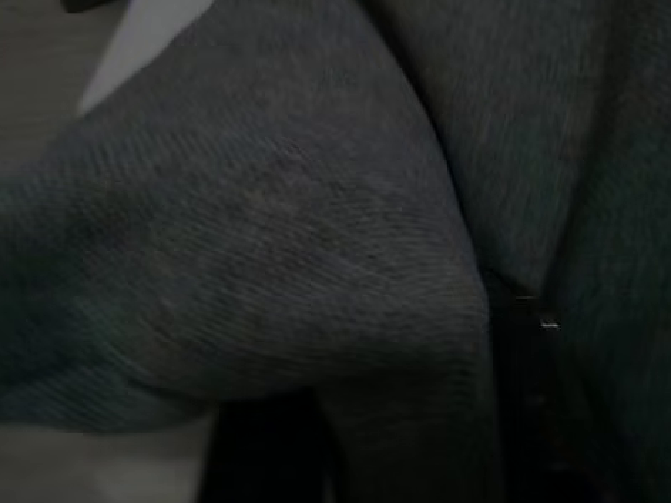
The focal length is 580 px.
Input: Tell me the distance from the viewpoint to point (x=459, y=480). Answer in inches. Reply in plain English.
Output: The camera is separated from point (x=459, y=480) by 2.7 in.
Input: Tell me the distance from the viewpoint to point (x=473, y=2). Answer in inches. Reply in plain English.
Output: The estimated depth of point (x=473, y=2) from the camera is 3.7 in.
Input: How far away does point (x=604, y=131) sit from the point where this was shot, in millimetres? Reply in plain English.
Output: Point (x=604, y=131) sits 87 mm from the camera.
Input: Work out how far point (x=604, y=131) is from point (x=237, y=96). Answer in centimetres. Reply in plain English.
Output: Taking depth into account, point (x=604, y=131) and point (x=237, y=96) are 5.5 cm apart.
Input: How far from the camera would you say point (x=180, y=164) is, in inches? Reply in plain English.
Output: The range from the camera to point (x=180, y=164) is 2.4 in.
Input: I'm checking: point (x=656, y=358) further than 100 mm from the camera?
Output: no
